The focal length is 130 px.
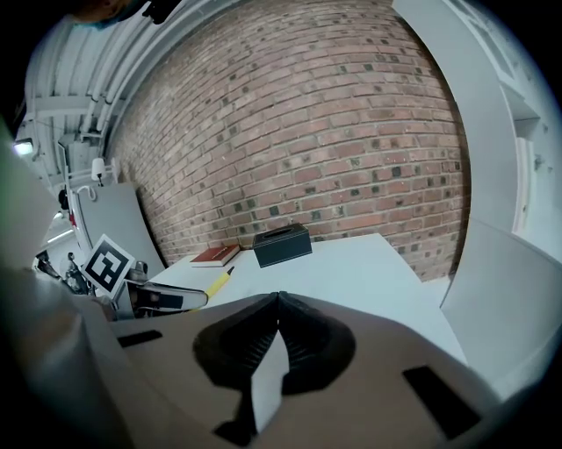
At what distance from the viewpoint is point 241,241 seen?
0.681 meters

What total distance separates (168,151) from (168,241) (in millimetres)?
687

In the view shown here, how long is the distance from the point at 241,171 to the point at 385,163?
1.955 feet

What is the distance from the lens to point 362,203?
47.7 cm

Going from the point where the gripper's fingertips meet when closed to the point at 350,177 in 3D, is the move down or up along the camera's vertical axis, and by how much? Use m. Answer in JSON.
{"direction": "up", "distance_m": 0.237}

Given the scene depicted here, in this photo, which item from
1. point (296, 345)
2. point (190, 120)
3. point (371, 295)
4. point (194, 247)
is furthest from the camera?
point (194, 247)

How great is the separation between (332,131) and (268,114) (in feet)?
0.876

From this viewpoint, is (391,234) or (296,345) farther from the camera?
(391,234)

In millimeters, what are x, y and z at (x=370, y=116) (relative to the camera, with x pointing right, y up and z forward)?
(332, 413, 359)

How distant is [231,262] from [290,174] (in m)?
0.465

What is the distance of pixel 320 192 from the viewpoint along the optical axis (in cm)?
50.9

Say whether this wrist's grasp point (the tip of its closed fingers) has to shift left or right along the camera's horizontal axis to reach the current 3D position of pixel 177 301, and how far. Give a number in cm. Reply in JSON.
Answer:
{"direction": "left", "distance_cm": 14.7}

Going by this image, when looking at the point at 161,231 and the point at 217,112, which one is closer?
the point at 217,112

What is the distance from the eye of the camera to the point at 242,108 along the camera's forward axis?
17.98 inches

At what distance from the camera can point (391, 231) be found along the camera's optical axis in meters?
0.475

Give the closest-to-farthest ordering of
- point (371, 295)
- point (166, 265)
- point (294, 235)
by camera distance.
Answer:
point (371, 295) < point (294, 235) < point (166, 265)

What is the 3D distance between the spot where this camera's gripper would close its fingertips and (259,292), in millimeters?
285

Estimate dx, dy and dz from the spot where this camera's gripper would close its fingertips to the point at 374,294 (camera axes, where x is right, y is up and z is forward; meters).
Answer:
(0.207, -0.095, 0.127)

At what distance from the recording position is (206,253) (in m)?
0.664

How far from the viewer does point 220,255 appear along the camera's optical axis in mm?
602

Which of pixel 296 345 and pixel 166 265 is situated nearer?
pixel 296 345

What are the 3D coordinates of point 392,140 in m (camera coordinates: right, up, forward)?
(0.423, 0.324, 0.365)

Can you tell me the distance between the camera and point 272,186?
54.7cm

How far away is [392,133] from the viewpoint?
35.6 centimetres

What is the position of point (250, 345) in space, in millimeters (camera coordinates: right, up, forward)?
(-20, -78, 67)

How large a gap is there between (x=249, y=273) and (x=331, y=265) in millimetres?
283

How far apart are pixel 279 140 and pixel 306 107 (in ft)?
0.559
